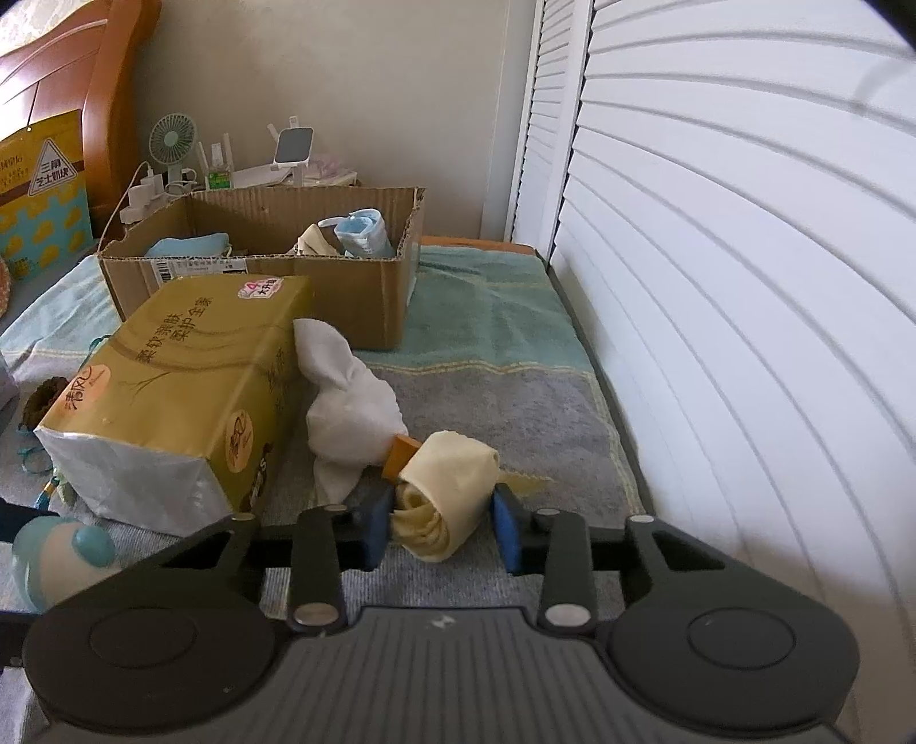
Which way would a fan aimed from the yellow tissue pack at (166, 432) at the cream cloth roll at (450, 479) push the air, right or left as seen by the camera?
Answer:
right
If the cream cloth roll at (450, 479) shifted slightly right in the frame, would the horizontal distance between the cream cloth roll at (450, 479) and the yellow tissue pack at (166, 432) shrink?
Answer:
no
